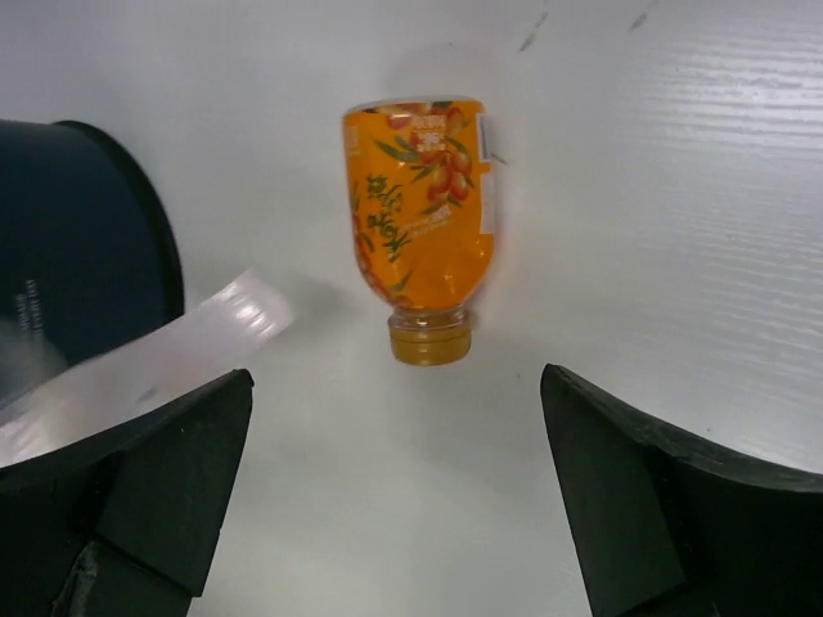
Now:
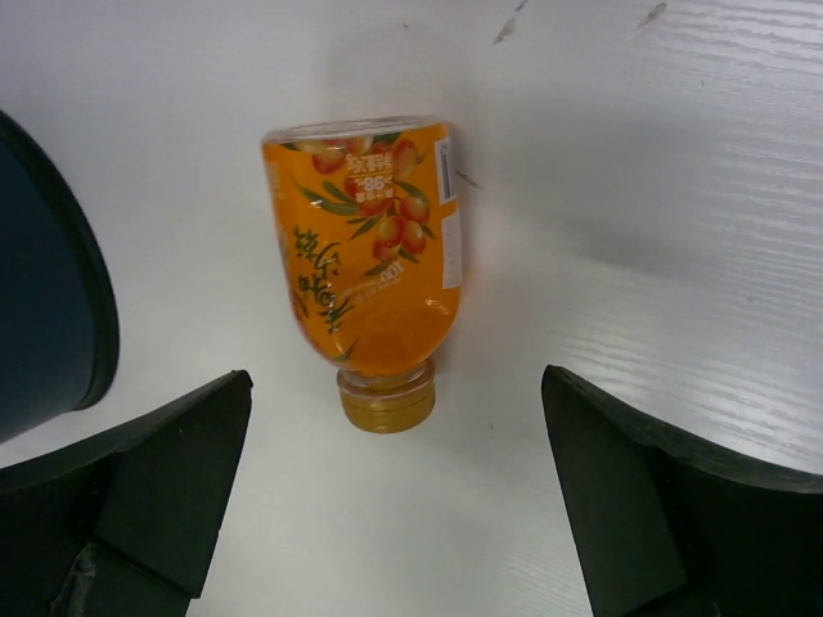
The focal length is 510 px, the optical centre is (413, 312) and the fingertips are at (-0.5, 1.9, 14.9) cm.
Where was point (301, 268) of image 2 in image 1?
[370, 207]
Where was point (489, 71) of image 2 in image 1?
[516, 73]
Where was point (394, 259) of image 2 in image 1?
[443, 202]
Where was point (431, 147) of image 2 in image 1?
[473, 116]
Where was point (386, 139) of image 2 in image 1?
[442, 104]
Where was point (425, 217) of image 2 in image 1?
[468, 170]
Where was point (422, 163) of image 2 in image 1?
[467, 127]
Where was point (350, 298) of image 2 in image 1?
[408, 232]
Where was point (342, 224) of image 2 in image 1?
[406, 169]
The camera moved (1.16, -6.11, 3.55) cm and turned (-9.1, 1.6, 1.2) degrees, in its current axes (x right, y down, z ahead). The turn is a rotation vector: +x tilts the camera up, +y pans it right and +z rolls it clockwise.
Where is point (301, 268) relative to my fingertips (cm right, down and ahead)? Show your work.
Same point in image 1: (370, 207)
Lens distortion: small
Corrected for the turn = (370, 207) rotated by (9.1, -1.6, -1.2) degrees = (350, 120)
Disparity in y = 120 - 268 = -148 px
Pixels from centre = 120 - 312 = -192 px
Depth = (focal length × move down - pixels from centre × move ahead) / disparity = (510 × (-6.11) - (-192) × 3.55) / (-148) = (-3116.1 - (-681.6)) / (-148) = -2434.5 / (-148) = 16.4 cm
Right of the camera = (x - centre x) × depth / focal length = (301 - 413) × 16.4 / 510 = -3.6 cm
Down from the camera = (y - centre y) × depth / focal length = (268 - 312) × 16.4 / 510 = -1.4 cm
Offset = (right, down, depth) - fingertips = (-3.6, -1.4, 16.4) - (-0.5, 1.9, 14.9) = (-3.1, -3.3, 1.5) cm
Between the fingers? no
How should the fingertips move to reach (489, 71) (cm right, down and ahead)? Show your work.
Same point in image 1: (516, 73)
Lens distortion: small
Corrected for the turn = (516, 73) rotated by (9.1, -1.6, -1.2) degrees = (504, -35)
Disparity in y = -35 - 71 = -106 px
Pixels from centre = -35 - 312 = -347 px
Depth = (focal length × move down - pixels from centre × move ahead) / disparity = (510 × (-6.11) - (-347) × 3.55) / (-106) = (-3116.1 - (-1231.85)) / (-106) = -1884.25 / (-106) = 17.8 cm
Right of the camera = (x - centre x) × depth / focal length = (489 - 413) × 17.8 / 510 = 2.7 cm
Down from the camera = (y - centre y) × depth / focal length = (71 - 312) × 17.8 / 510 = -8.4 cm
Offset = (right, down, depth) - fingertips = (2.7, -8.4, 17.8) - (-0.5, 1.9, 14.9) = (3.2, -10.3, 2.9) cm
Between the fingers? no
